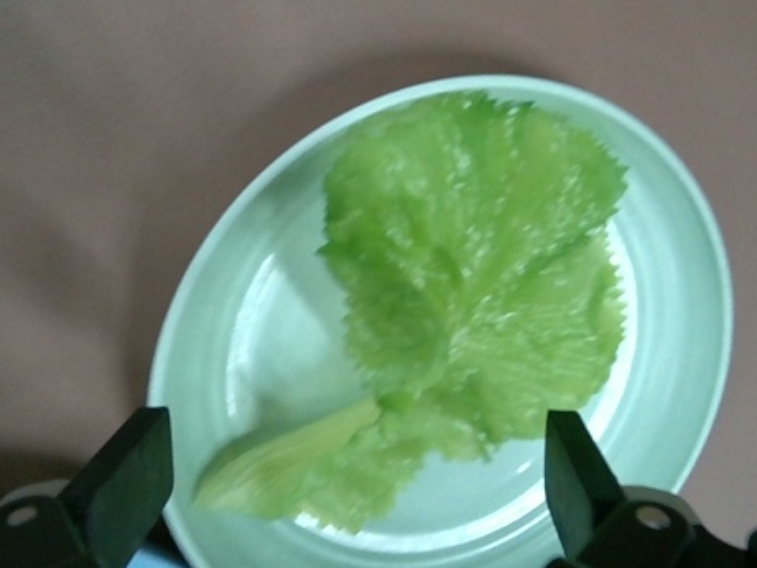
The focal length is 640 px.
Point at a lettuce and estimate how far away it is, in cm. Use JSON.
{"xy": [471, 201], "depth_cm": 19.6}
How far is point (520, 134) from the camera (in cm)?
19.3
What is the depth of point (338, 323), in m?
0.201
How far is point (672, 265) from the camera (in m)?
0.225
